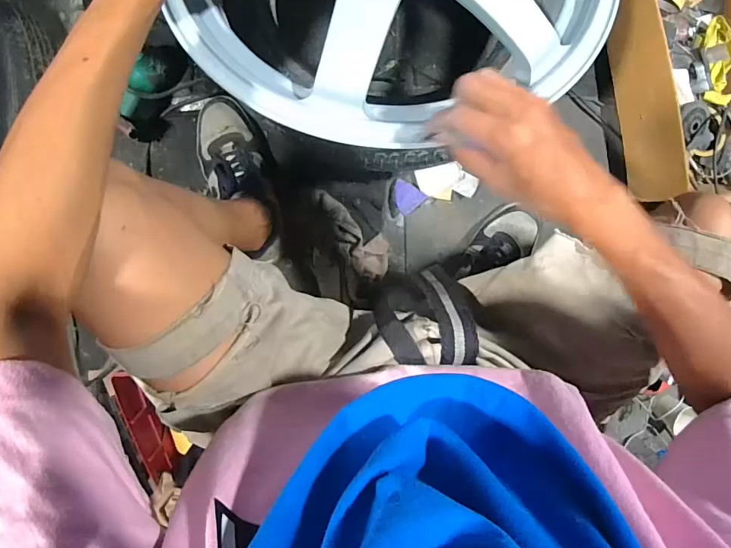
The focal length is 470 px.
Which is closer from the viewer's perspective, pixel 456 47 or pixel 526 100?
pixel 526 100

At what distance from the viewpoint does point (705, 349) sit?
28.8 centimetres

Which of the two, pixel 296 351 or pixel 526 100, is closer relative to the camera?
pixel 526 100

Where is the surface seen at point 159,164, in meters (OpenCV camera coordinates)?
(-0.349, -0.177, 0.718)

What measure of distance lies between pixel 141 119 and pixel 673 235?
2.524 feet

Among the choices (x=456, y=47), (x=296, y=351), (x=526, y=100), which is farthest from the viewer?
(x=456, y=47)

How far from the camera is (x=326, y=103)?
373mm

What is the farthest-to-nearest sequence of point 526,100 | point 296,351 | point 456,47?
point 456,47, point 296,351, point 526,100

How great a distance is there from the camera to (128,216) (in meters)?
0.275

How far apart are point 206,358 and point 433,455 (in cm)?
18.6

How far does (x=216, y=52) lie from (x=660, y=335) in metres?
0.439

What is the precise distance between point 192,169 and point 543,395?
2.059 feet

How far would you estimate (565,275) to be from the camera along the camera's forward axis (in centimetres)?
45.5

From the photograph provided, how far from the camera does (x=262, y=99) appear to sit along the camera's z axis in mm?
362

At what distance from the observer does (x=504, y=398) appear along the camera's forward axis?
26.7 cm

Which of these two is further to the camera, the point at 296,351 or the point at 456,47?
the point at 456,47

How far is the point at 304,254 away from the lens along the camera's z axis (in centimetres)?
74.8

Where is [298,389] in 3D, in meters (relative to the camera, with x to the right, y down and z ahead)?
(-0.056, 0.095, 0.374)

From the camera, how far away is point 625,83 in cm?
66.0

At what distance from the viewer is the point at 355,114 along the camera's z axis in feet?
1.244

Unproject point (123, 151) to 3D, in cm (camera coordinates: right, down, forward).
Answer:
(-40.5, -19.3, 68.1)

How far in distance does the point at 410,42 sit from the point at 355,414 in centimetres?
61.7

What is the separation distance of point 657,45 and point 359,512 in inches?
30.35
